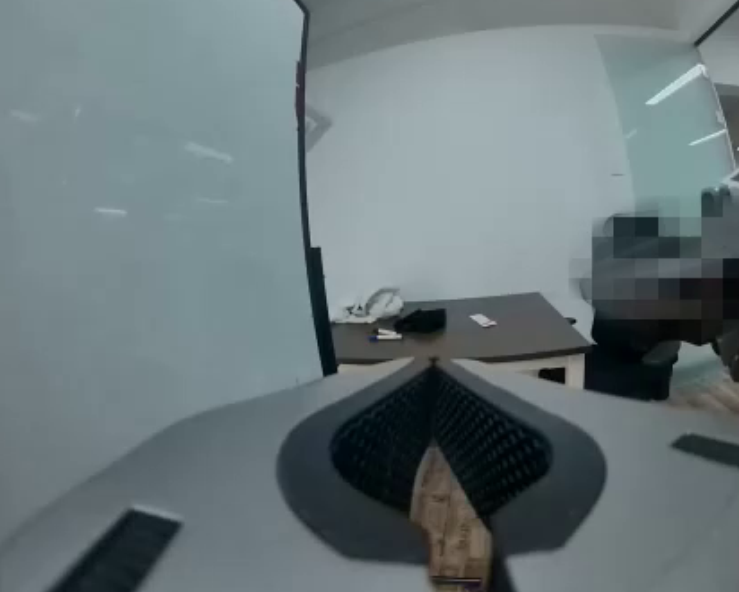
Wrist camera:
Which of point column 352, row 58 and point column 508, row 149 is the camera farther from? Point column 352, row 58.
From where this photo was taken, how far away is point column 357, row 282? In cm, please. Write numbers in words. One hundred ninety-one centimetres.
Could you check if point column 429, row 234 is closer to the camera than 70 centimetres? Write 1 for yes and 0 for no. 0
What's the z-distance of point column 280, row 334 from the camera? In cm, please. Write numbers in words. Forty-eight centimetres.
Depth estimate for point column 409, row 183, please. In cm, please. Write numbers in words. One hundred sixty centimetres.
Say whether point column 230, row 296 is located less than 91 centimetres from the camera that shot this. Write 1 for yes and 0 for no. 1
Length of the straight line joining point column 409, row 183 and point column 280, row 334? In cm, please. Write numbers in words. One hundred forty-two centimetres.
Not the pixel distance, the real one: how far is point column 429, row 234 from point column 352, row 58? In cm, please. Write numbers in words. One hundred forty-seven centimetres.
